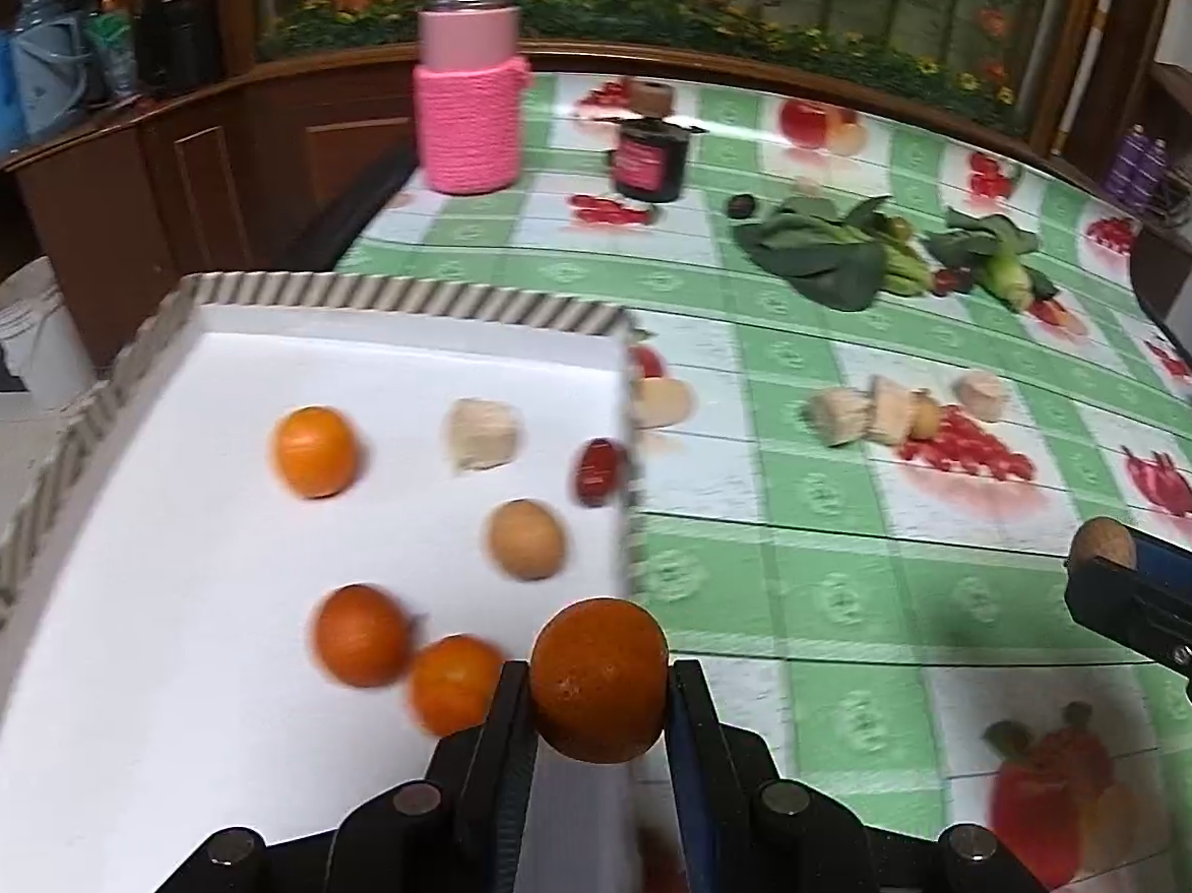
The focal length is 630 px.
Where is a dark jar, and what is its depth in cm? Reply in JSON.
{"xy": [648, 161], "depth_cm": 40.2}
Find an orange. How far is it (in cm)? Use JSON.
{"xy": [598, 670], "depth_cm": 10.4}
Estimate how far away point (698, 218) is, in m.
0.419
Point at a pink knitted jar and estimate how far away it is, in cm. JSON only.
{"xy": [467, 115], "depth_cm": 36.3}
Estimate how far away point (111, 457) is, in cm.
20.7
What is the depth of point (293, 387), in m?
0.256
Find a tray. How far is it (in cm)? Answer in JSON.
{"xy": [134, 697], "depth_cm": 16.1}
